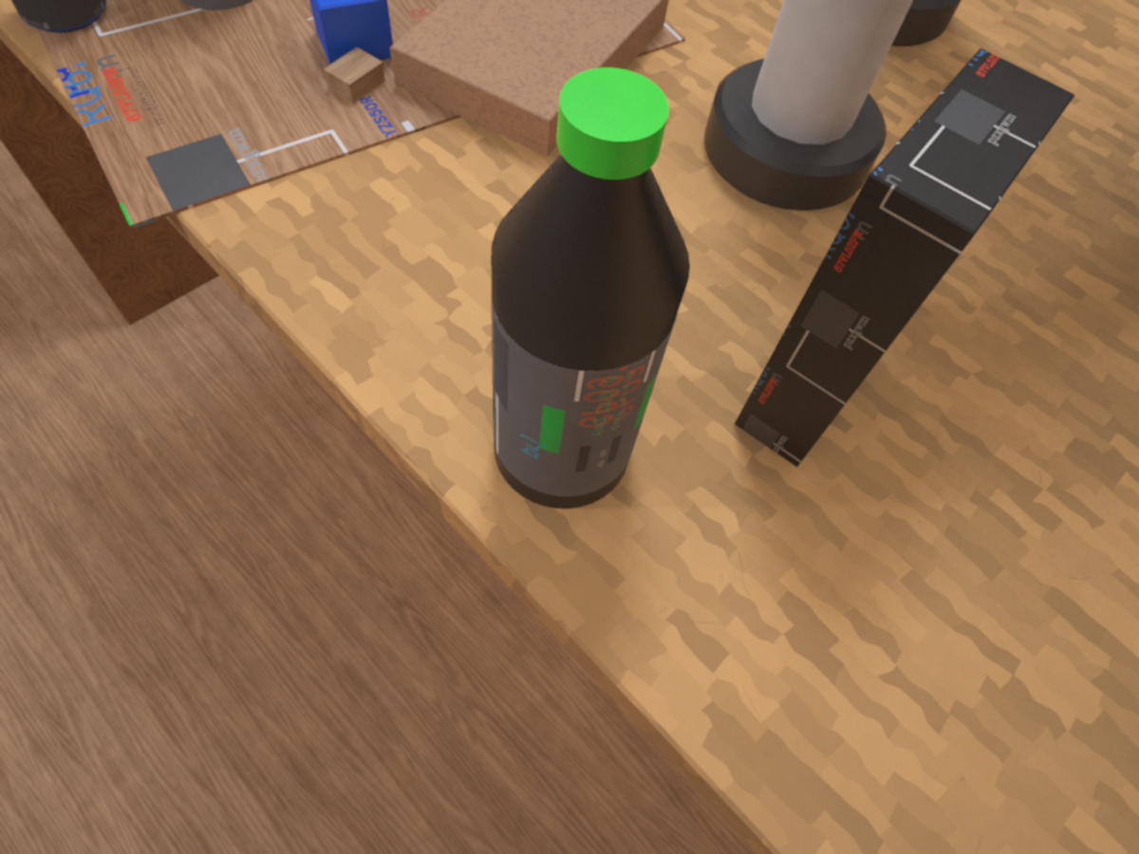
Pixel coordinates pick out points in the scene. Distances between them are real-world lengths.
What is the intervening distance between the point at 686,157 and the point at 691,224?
0.188ft

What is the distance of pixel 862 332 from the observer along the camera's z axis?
0.300m

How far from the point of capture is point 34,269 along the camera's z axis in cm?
130.8

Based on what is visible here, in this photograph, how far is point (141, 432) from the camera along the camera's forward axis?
1.176 meters

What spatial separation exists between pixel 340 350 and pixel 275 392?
35.35 inches

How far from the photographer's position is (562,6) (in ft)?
1.675

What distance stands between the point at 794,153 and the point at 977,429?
188 mm

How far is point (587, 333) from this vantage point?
0.805 feet

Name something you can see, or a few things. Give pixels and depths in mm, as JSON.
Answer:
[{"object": "box", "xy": [899, 245], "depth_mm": 263}, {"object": "bottle", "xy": [585, 295], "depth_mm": 239}]

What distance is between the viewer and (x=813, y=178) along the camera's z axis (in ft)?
1.479

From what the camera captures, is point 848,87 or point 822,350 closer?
point 822,350

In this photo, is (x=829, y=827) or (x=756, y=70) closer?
(x=829, y=827)

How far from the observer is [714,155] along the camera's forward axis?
1.577 ft

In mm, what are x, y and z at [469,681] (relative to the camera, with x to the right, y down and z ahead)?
(-135, 343, 1036)

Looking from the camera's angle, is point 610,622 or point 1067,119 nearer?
point 610,622

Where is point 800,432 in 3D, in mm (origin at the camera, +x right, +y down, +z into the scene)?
(110, 2, 367)

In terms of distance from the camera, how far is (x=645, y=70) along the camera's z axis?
0.533 m

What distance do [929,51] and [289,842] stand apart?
1.050 metres
